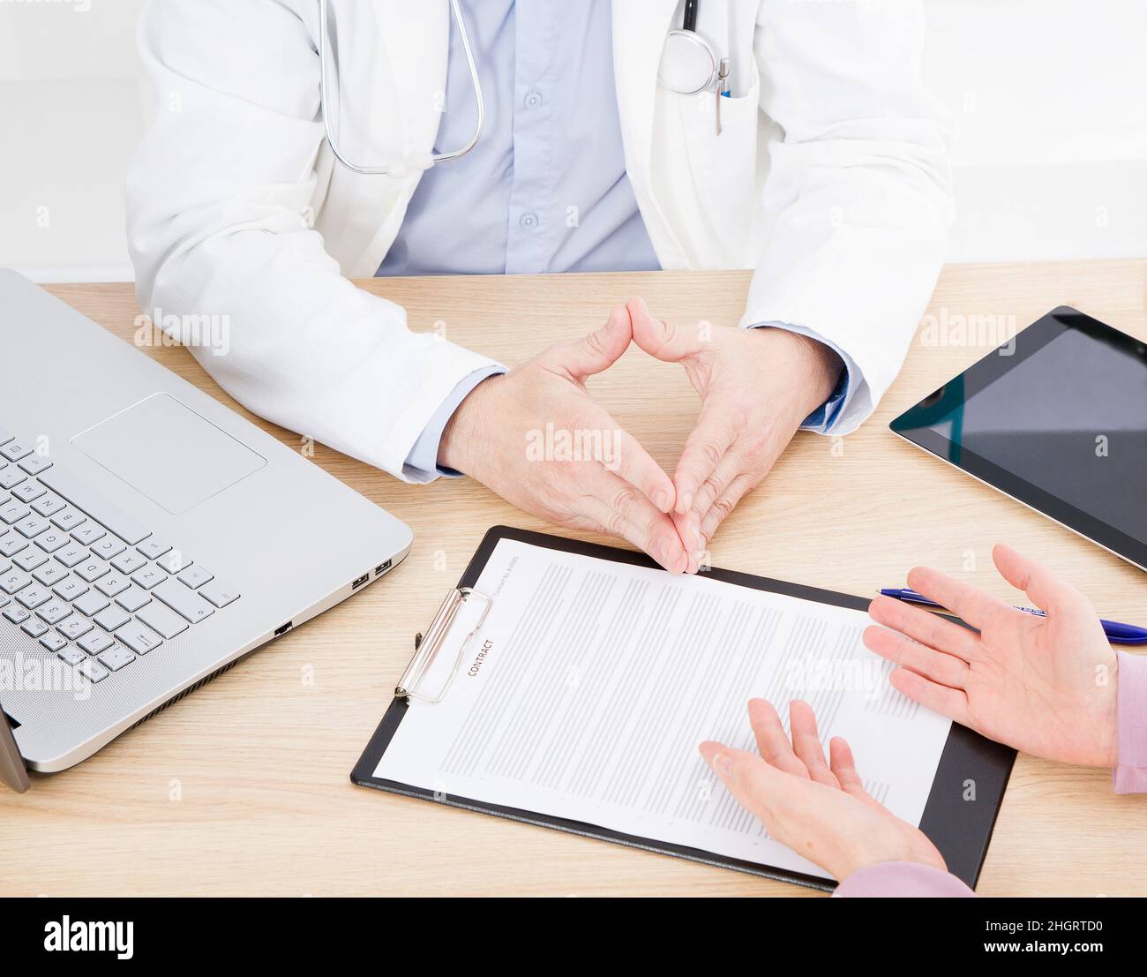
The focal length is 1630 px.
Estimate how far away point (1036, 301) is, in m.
1.111
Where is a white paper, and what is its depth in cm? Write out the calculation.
Position in the image: (650, 700)
Edges: (425, 686), (948, 723)
Size in the image = sqrt((948 - 425)**2 + (723 - 686)**2) = 524 px
Physical size ~ 27.2 cm
Distance from the camera = focal length * physical size / size in the image = 1630 * 27.2 / 524 = 84.6 cm
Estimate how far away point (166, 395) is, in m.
1.011
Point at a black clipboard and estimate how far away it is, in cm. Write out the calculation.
Position in the image: (943, 811)
Edges: (397, 692), (1002, 797)
Size in the image = sqrt((1002 - 397)**2 + (797 - 692)**2) = 614 px
Physical size ~ 30.4 cm
Distance from the camera = focal length * physical size / size in the image = 1630 * 30.4 / 614 = 80.7 cm
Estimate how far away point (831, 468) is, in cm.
99.7
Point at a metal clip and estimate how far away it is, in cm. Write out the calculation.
Position in the image: (436, 643)
Edges: (408, 698), (473, 589)
Size in the image = sqrt((473 - 408)**2 + (698 - 589)**2) = 127 px
Physical size ~ 6.8 cm
Distance from the camera = focal length * physical size / size in the image = 1630 * 6.8 / 127 = 87.3 cm
